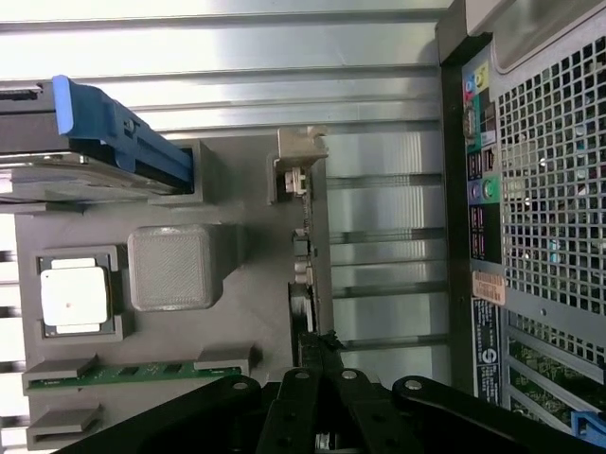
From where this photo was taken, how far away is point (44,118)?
around 0.110 m
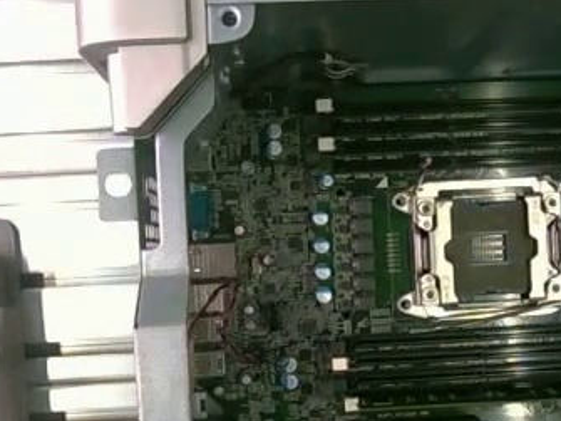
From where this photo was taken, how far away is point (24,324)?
around 0.371 m
